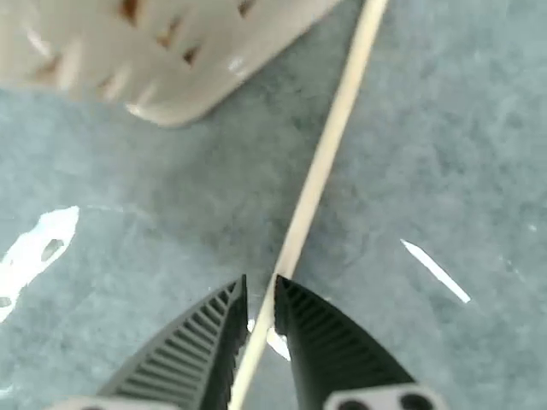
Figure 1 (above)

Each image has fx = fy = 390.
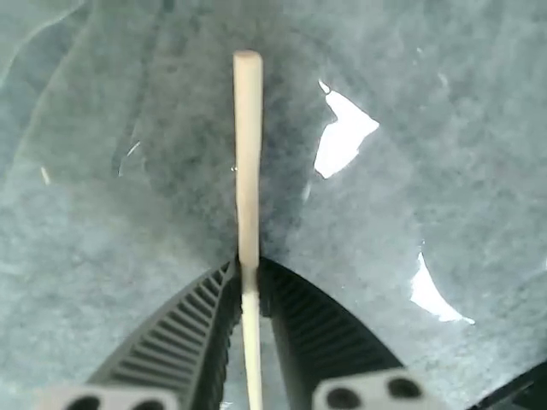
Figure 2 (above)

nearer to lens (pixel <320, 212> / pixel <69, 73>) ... pixel <69, 73>
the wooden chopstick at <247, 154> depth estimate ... 0.094 meters
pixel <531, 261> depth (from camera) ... 0.133 meters
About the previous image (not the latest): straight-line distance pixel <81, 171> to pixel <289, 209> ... 0.069 meters
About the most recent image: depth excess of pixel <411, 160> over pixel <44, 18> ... 0.028 meters
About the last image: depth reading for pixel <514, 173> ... 0.109 meters
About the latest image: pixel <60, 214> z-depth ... 0.103 meters
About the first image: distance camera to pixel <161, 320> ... 0.140 meters
